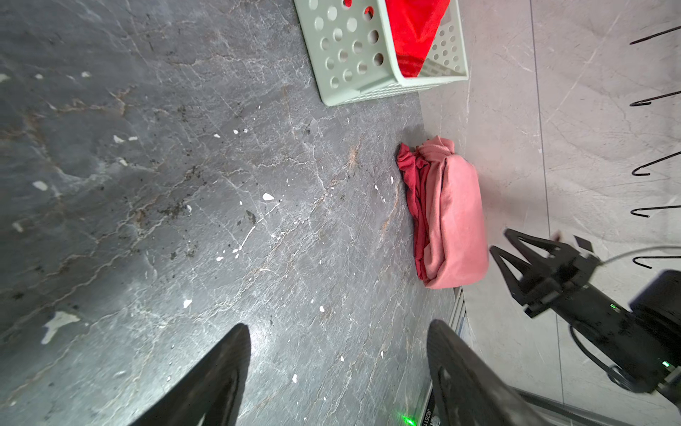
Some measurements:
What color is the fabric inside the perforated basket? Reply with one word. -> Red
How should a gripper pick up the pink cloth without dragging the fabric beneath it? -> Pinch the top layer and lift gently
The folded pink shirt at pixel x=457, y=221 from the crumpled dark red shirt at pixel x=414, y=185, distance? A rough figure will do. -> My estimate is 0.08m.
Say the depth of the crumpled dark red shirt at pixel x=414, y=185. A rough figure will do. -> It's roughly 0.36m from the lens.
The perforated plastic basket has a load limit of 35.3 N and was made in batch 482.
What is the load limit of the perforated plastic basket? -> 35.3 N
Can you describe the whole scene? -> A dark, cracked-looking surface with pale specks fills most of the view, with a pale wall along its edge. A perforated plastic basket holding red fabric and a pile of pink and red cloth sit near the wall. A black robotic gripper and several dark hooks appear on the right, and two dark gripper fingers show at the bottom.
